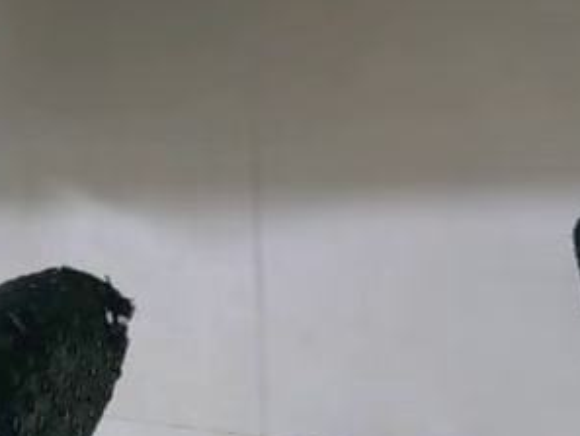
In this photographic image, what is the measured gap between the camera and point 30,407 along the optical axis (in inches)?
2.91

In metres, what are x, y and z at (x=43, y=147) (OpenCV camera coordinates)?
(-0.259, -0.074, 0.839)

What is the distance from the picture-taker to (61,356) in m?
0.082

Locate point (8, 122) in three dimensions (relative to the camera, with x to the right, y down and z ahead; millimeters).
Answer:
(-301, -102, 852)

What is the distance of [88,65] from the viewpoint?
819mm

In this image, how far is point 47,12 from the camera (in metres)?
0.826

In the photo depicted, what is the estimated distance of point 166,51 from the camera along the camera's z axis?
0.806 meters

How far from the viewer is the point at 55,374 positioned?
80 mm

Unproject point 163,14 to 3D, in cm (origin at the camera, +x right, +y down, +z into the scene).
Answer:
(-12.9, -20.6, 80.7)

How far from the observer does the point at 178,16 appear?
806mm

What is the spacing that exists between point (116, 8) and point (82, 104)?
104 mm

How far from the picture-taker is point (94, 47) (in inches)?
32.15

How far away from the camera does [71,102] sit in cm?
82.6
